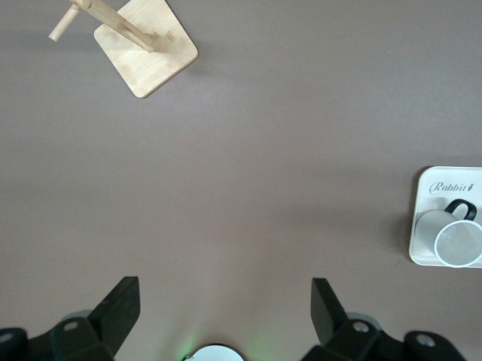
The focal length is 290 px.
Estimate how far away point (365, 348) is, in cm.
9.4
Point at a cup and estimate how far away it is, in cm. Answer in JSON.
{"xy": [453, 238], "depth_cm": 62.2}
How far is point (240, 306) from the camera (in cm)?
69.6
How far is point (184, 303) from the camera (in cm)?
70.5
